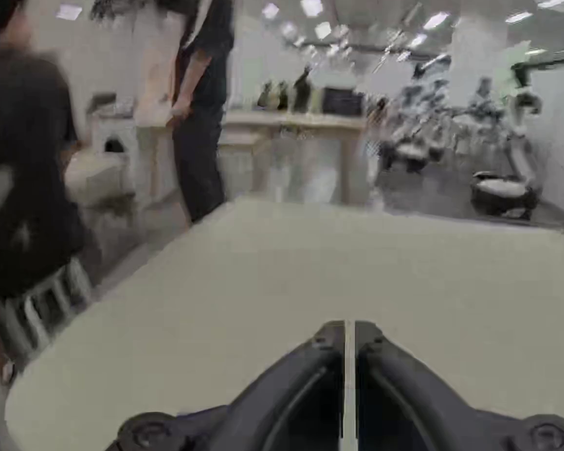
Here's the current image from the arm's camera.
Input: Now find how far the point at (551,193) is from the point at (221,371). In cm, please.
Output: around 356.1 centimeters
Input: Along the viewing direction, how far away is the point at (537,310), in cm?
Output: around 46.7 centimeters
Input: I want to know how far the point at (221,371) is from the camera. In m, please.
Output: around 0.460 meters
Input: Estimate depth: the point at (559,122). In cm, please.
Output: around 180.1 centimeters
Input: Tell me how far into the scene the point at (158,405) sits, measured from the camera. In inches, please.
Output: around 15.2 inches
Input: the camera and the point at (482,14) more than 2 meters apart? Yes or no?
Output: yes
